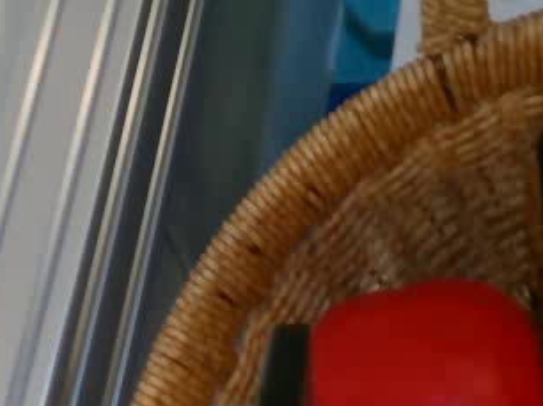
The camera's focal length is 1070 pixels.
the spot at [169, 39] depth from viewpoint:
505 millimetres
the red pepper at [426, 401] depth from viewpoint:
248 millimetres
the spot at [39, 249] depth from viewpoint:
456 millimetres
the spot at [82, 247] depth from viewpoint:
453 millimetres
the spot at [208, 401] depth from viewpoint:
294 millimetres
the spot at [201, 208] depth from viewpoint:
599 millimetres
